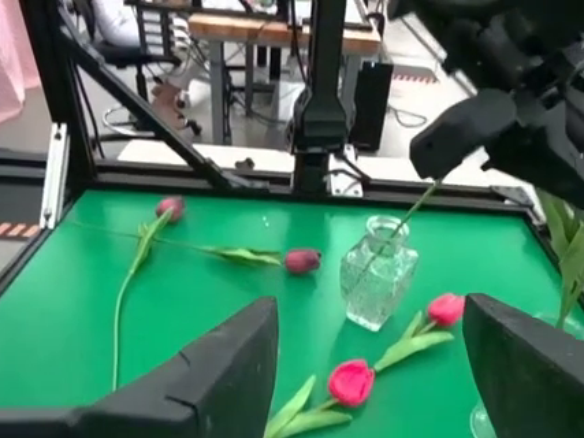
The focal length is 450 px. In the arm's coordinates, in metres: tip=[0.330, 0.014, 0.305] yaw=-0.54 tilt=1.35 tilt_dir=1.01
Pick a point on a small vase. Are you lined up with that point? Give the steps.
Small vase: at (376, 268)
Spot straight below the gripper: below the image
Offset right in the image ≈ 0.065 m
Offset up in the image ≈ 0.293 m
Image right, in the arm's axes = (cos(yaw), sin(yaw)) = (cos(-0.54), sin(-0.54)) = (0.858, -0.514)
Image up, in the arm's axes = (-sin(yaw), cos(yaw)) = (0.514, 0.858)
Move = offset right * image right + offset up * image up = 0.065 * (0.858, -0.514) + 0.293 * (0.514, 0.858) = (0.206, 0.218) m
Goal = tip + move = (0.330, 0.014) + (0.206, 0.218) = (0.536, 0.232) m
Distance to move = sqrt(0.206^2 + 0.218^2) = 0.300 m
Lined up (within 0.02 m)? 0.300 >= 0.02, so no
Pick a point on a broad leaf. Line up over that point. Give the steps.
Broad leaf: at (408, 346)
Spot straight below the gripper: below the image
Offset right in the image ≈ 0.109 m
Offset up in the image ≈ 0.262 m
Image right, in the arm's axes = (cos(yaw), sin(yaw)) = (cos(-0.54), sin(-0.54)) = (0.858, -0.514)
Image up, in the arm's axes = (-sin(yaw), cos(yaw)) = (0.514, 0.858)
Move = offset right * image right + offset up * image up = 0.109 * (0.858, -0.514) + 0.262 * (0.514, 0.858) = (0.228, 0.169) m
Goal = tip + move = (0.330, 0.014) + (0.228, 0.169) = (0.558, 0.183) m
Distance to move = sqrt(0.228^2 + 0.169^2) = 0.284 m
Lined up before the move (within 0.02 m)? 0.284 >= 0.02, so no
